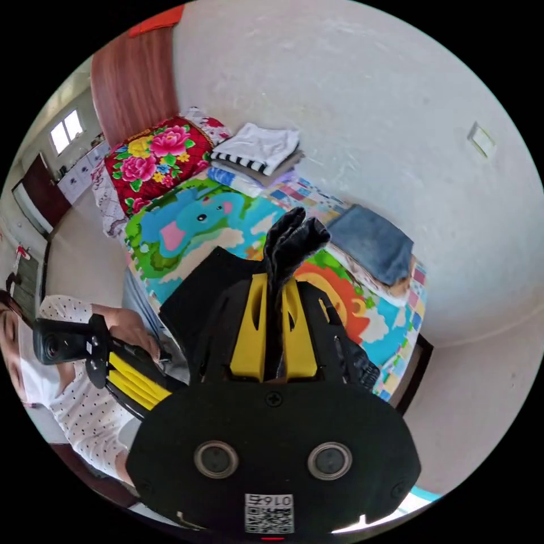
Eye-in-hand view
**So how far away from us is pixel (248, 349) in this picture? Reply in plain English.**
Close to 67 mm.

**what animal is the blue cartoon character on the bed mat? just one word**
elephant

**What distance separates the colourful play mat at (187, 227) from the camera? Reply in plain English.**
Roughly 708 mm.

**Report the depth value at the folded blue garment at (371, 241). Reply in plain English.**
About 618 mm from the camera.

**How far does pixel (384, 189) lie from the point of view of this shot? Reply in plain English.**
The depth is 631 mm.

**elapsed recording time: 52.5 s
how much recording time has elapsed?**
52.5 seconds of recording time have elapsed.

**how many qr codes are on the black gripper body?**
there is one qr code on it.

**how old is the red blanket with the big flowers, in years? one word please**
unknown

